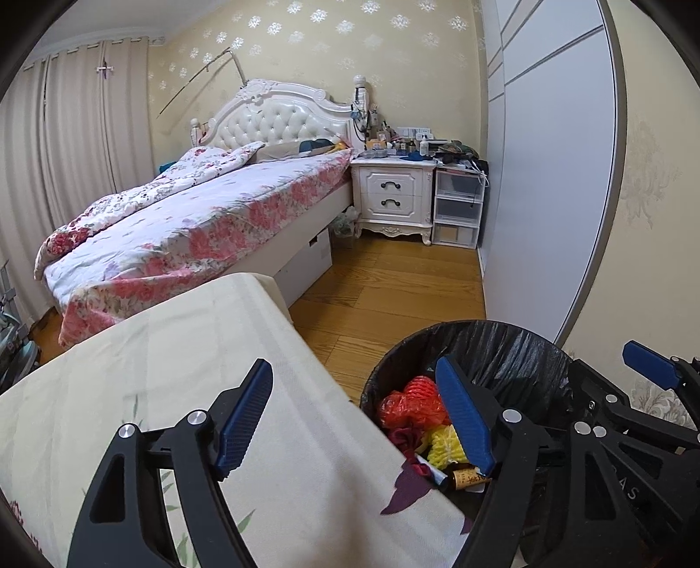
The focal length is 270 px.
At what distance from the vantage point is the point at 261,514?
103mm

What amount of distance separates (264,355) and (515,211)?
948 millimetres

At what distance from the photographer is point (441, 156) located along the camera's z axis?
1.492 meters

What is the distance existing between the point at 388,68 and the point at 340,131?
642 millimetres

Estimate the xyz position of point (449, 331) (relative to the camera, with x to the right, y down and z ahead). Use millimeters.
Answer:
(127, 60, 326)

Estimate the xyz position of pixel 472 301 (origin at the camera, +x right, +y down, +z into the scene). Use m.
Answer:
(0.606, 0.083, 1.243)

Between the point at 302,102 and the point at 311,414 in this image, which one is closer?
the point at 311,414

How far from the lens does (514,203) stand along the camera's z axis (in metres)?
0.823

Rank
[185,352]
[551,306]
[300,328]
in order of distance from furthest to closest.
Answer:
[300,328], [551,306], [185,352]

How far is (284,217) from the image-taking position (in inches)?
42.32

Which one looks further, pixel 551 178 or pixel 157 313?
pixel 551 178

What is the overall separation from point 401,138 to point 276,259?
1.347 m

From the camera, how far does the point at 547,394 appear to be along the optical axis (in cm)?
24.2

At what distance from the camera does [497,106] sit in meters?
1.040

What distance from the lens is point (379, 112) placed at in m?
1.739

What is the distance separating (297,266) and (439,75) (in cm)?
169.8

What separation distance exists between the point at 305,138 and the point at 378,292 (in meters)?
1.431

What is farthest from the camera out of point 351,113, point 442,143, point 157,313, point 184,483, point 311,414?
point 351,113

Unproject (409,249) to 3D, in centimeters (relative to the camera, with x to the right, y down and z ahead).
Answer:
(38.4, -22.8, 171.5)

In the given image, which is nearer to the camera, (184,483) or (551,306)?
(184,483)

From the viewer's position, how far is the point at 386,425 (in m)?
0.247

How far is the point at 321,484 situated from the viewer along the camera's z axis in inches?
4.76

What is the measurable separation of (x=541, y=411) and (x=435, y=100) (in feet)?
6.672
